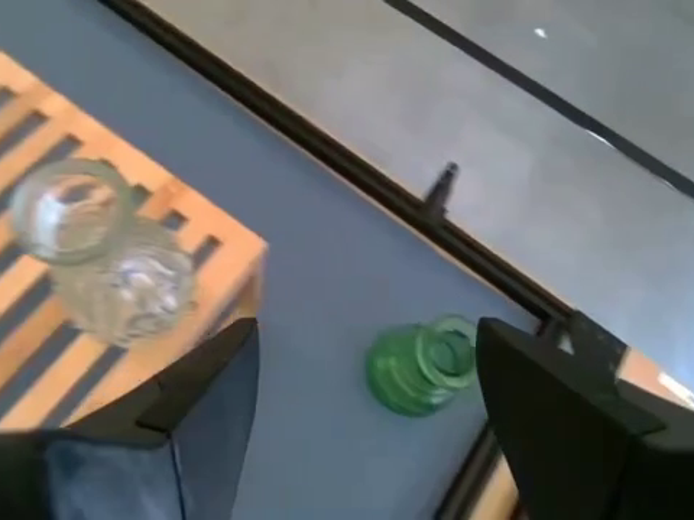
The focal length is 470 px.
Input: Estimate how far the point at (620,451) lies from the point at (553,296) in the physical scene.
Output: Straight line: 44.4 cm.
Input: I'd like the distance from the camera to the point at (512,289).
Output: I'd say 47.3 cm.
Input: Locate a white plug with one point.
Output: I don't see any white plug in this image.
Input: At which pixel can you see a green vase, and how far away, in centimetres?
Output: (425,366), 30.3 cm
